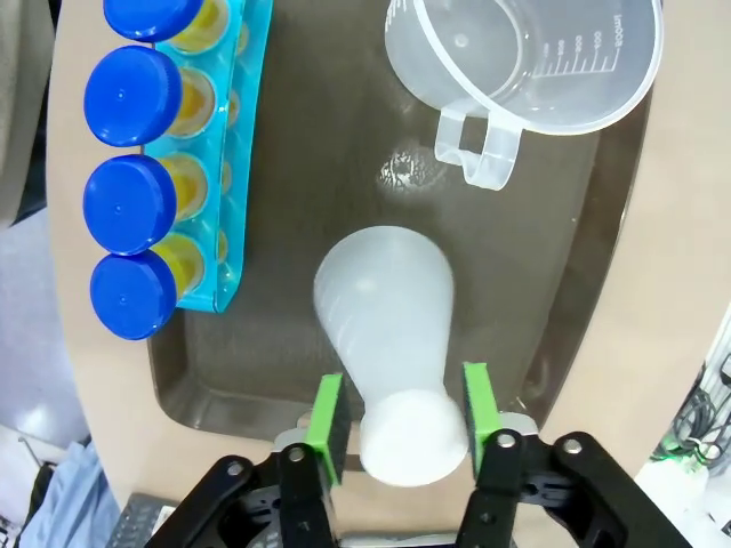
Estimate depth: the spot at x=546, y=144.
(A) 0.838 m
(B) 0.545 m
(C) 0.355 m
(D) 0.231 m
=> D
how far away is the spot at x=690, y=251 from the spot at x=432, y=272
(A) 0.245 m
(B) 0.386 m
(C) 0.155 m
=> A
Camera-to-spot at x=335, y=322 range?
(A) 0.210 m
(B) 0.142 m
=> A
If I drew a straight line from the spot at x=546, y=144 to the spot at x=645, y=393, how long would it be?
(A) 1.156 m
(B) 2.379 m
(C) 0.561 m
(D) 0.273 m
=> D
The spot at x=645, y=393: more than 0.75 m from the lens or not?
(A) Yes
(B) No
=> B
depth of the spot at x=281, y=371
(A) 0.284 m
(B) 0.586 m
=> A
What's the depth to the spot at x=432, y=272?
(A) 0.217 m
(B) 0.823 m
(C) 0.422 m
(D) 1.602 m
=> A
Which is nearer in depth, the spot at x=351, y=280 or the spot at x=690, y=251?
(A) the spot at x=351, y=280
(B) the spot at x=690, y=251
=> A
